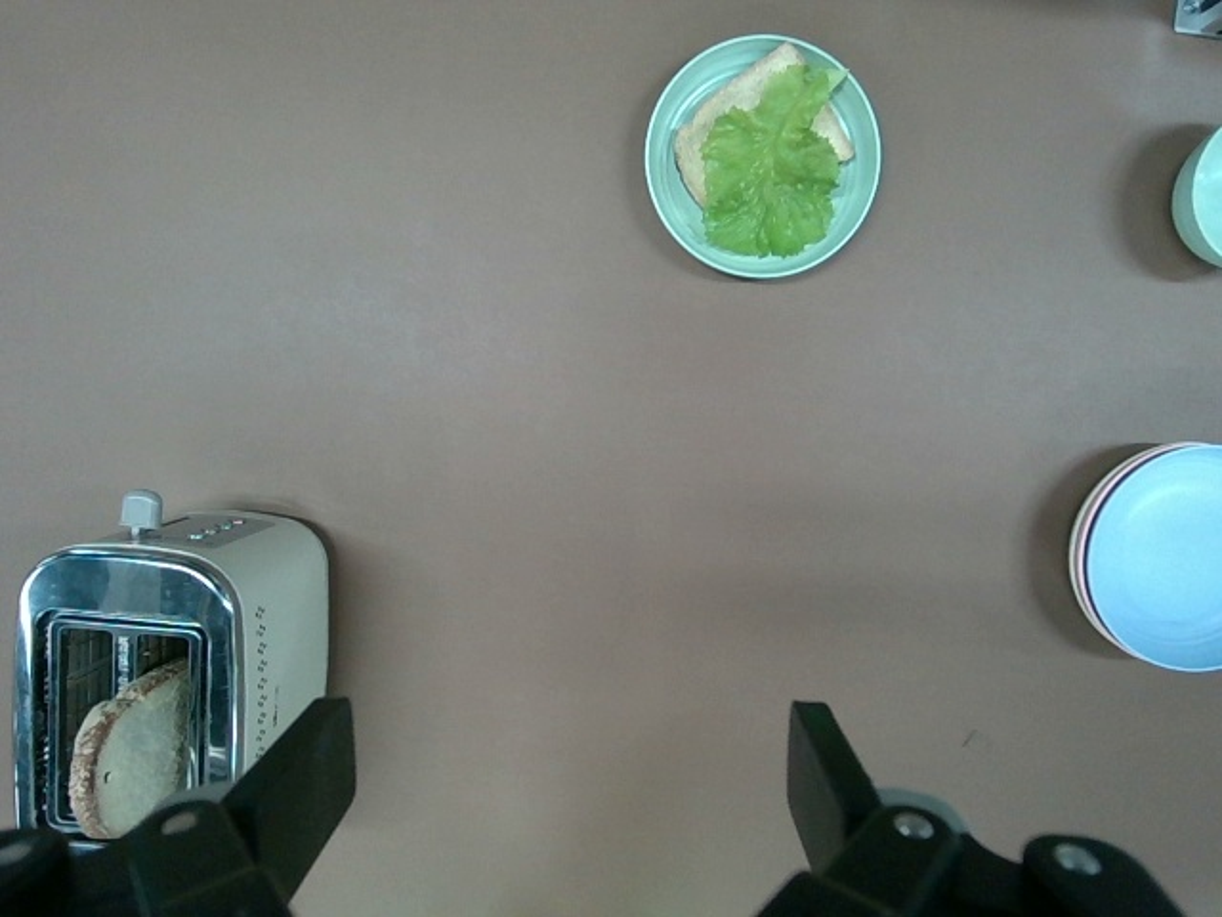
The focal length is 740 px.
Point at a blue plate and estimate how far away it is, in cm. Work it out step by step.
Location: (1167, 554)
Opposite edges: (1153, 459), (1153, 661)
Size in pixels = 661 - 459 = 202 px
Actual size ~ 18.1 cm
Distance = focal length * actual size / size in pixels = 740 * 18.1 / 202 = 66.3 cm
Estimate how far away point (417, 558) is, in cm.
67.1
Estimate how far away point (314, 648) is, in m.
0.623
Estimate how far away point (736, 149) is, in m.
0.608
